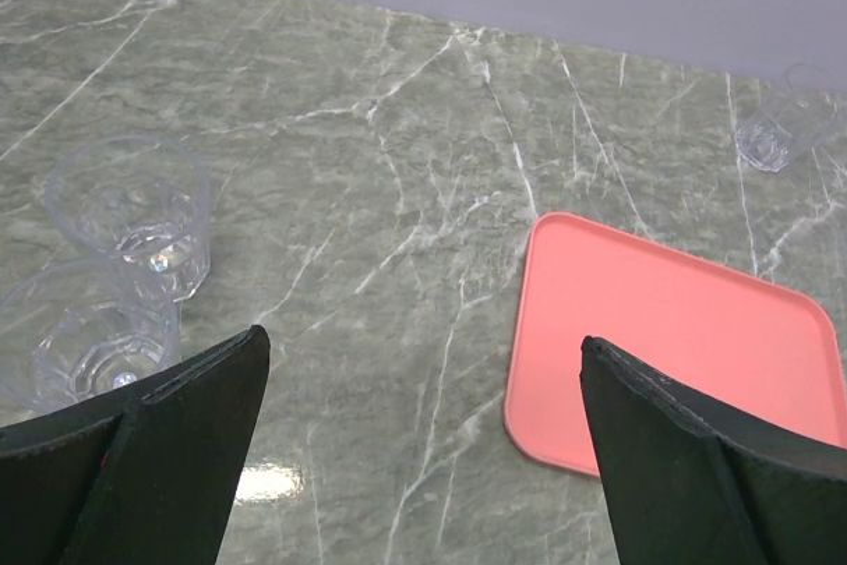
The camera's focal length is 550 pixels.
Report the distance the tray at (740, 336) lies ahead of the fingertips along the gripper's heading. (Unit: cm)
19.3
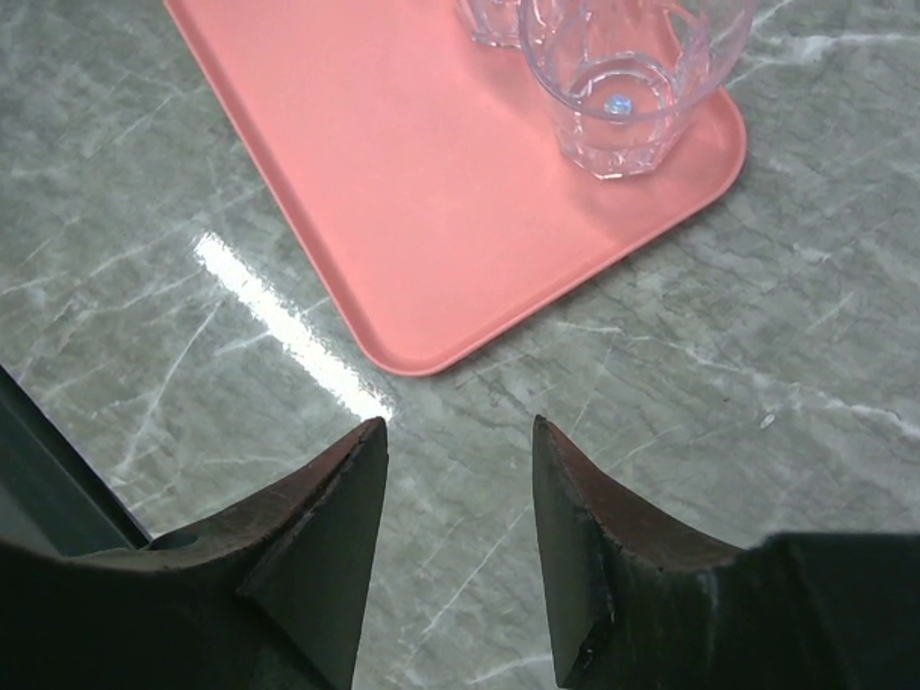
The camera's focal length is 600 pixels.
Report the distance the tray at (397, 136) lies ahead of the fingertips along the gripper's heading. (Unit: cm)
21.8
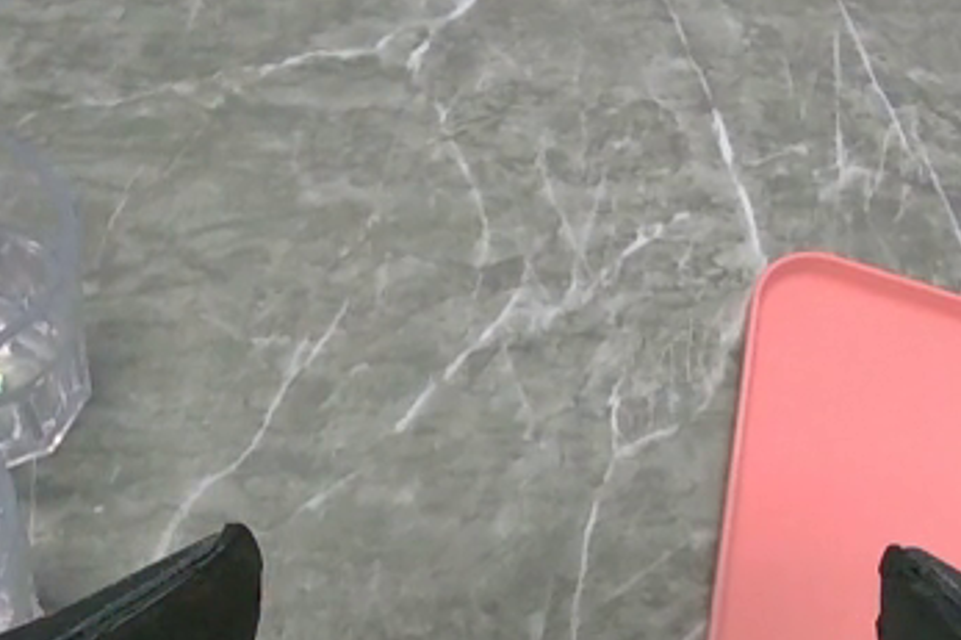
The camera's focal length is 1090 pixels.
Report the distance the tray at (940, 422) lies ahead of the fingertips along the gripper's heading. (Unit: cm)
22.0
